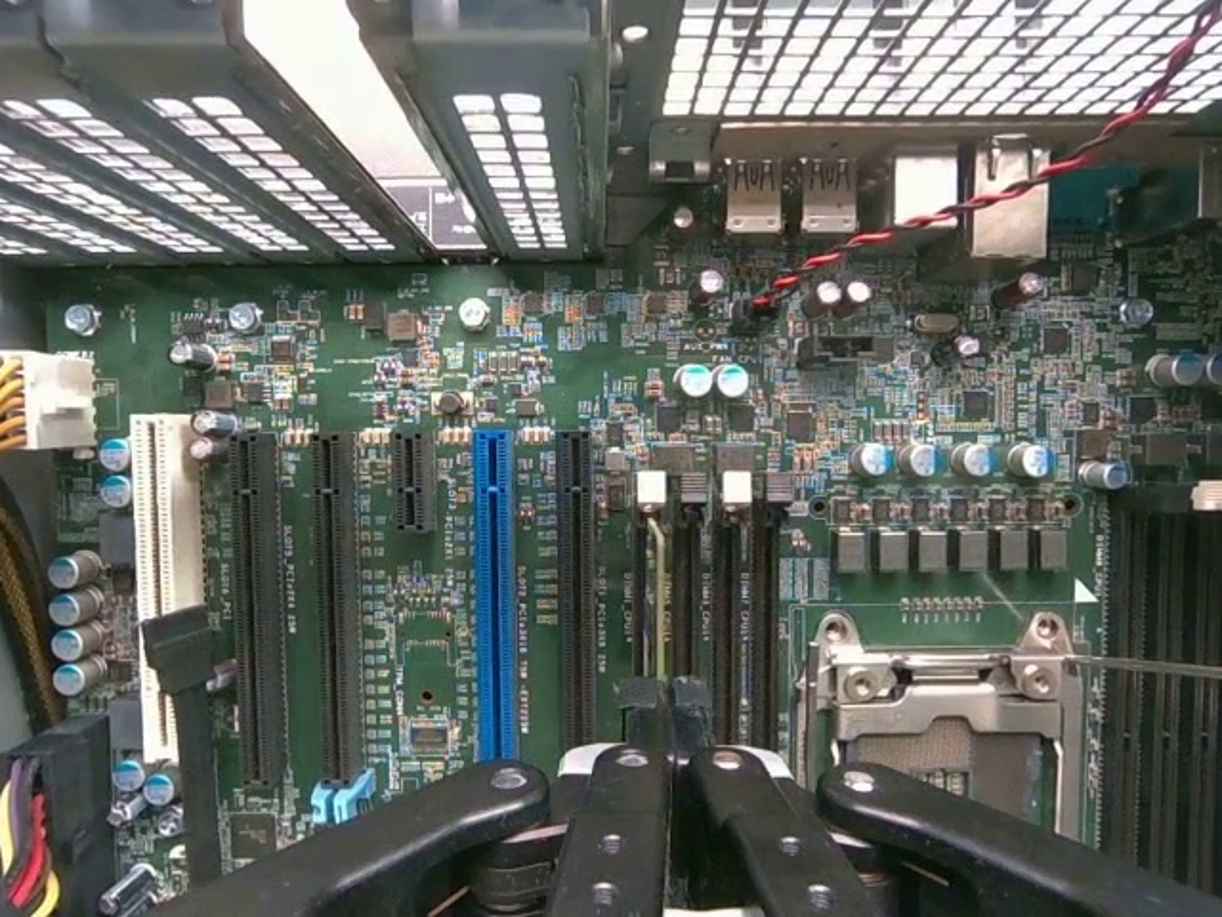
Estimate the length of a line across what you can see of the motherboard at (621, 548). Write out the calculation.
Actual span ≈ 26.9 cm
Edge pixels: (69, 578), (1109, 523)
Apparent span = √((1109 - 69)² + (578 - 523)²) = 1041 px
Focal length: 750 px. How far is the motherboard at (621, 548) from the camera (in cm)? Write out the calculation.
Distance from the camera = focal length × actual span / apparent span = 750 × 26.9 / 1041 = 19.4 cm
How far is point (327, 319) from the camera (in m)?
0.193
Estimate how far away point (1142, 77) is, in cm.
14.0
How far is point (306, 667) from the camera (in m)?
0.197
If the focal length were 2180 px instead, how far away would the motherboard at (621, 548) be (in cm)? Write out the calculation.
Distance from the camera = focal length × actual span / apparent span = 2180 × 26.9 / 1041 = 56.3 cm
